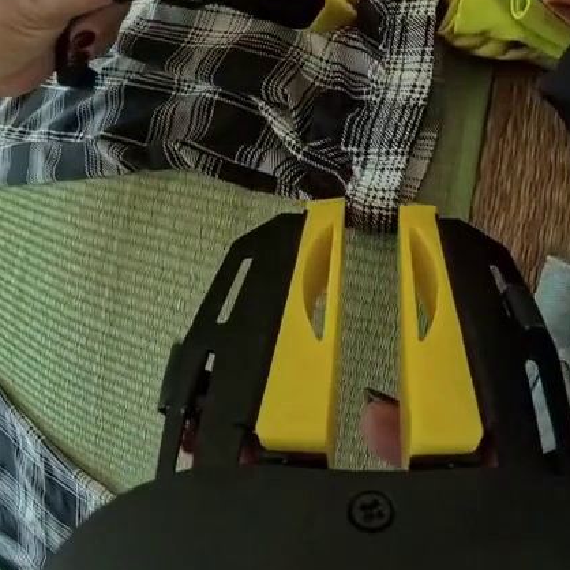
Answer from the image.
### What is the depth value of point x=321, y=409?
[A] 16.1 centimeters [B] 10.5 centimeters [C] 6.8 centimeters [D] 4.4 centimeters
C

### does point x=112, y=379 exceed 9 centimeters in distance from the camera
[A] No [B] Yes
B

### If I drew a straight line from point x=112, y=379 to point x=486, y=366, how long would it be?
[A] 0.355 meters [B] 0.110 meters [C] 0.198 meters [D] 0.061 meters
C

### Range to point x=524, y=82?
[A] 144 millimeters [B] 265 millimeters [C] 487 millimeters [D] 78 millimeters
A

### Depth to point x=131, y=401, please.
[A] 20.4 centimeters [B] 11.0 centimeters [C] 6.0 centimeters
A

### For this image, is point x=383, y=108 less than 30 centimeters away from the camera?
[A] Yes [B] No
A

